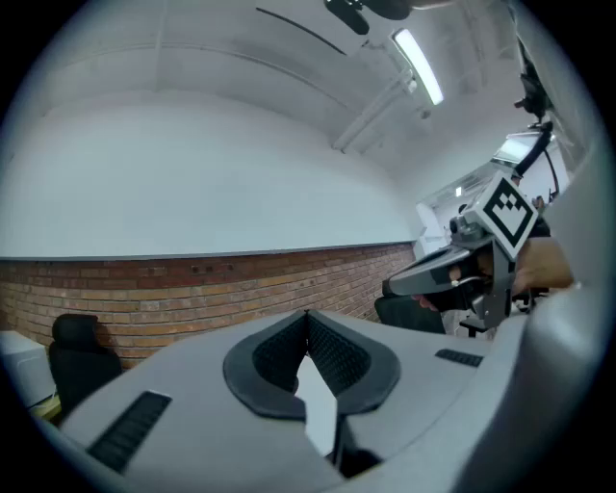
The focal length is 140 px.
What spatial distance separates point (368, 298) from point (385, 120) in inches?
103.54

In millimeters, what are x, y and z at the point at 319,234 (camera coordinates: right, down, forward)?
(95, -73, 1061)

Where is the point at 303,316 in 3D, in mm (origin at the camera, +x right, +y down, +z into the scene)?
(-2, 52, 98)

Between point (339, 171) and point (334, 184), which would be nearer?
point (334, 184)

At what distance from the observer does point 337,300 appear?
1129 millimetres

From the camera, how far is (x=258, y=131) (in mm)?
1066

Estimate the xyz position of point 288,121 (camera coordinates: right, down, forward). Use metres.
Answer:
(-0.207, -1.424, 1.387)

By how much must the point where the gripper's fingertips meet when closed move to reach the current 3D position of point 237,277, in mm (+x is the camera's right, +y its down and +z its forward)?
(-405, 141, 673)

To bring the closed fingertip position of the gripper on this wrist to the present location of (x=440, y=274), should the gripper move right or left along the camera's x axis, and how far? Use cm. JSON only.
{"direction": "right", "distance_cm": 12.8}

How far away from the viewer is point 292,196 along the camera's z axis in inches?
40.58

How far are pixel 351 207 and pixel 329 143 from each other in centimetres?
102.9

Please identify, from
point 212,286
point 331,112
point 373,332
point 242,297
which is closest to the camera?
point 373,332

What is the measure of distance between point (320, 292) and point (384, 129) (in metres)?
2.736

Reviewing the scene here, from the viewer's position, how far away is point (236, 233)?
0.724 meters

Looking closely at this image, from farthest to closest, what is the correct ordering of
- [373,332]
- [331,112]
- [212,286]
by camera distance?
[331,112]
[212,286]
[373,332]

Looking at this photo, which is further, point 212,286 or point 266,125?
point 266,125

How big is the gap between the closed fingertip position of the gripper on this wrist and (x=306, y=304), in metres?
0.934

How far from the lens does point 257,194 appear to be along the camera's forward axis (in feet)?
2.851

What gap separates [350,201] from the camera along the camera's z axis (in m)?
1.479

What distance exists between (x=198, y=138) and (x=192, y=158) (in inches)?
8.49

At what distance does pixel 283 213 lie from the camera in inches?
36.99

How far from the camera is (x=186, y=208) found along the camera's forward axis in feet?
1.977

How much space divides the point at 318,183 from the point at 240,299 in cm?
112.2

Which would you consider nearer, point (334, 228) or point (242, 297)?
point (242, 297)

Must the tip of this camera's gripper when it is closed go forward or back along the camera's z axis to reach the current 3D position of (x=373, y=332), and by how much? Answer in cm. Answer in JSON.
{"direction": "back", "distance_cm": 4.0}

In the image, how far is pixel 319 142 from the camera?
1571 mm

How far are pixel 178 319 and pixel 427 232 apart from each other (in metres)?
4.253
